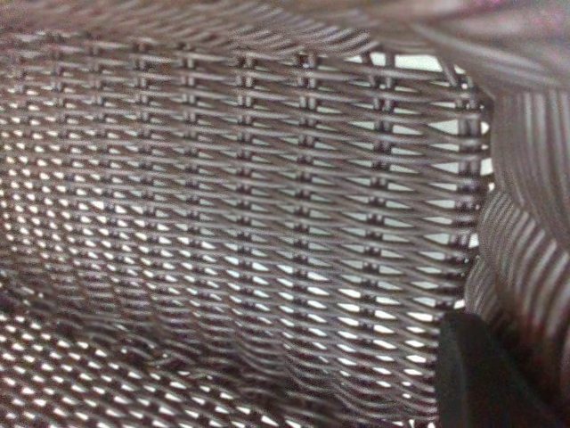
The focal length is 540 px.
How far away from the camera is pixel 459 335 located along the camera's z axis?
0.11 m

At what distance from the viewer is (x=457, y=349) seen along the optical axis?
0.353ft

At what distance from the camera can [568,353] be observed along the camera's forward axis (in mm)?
97

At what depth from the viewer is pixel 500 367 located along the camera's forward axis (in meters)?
0.10

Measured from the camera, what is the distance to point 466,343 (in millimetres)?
108
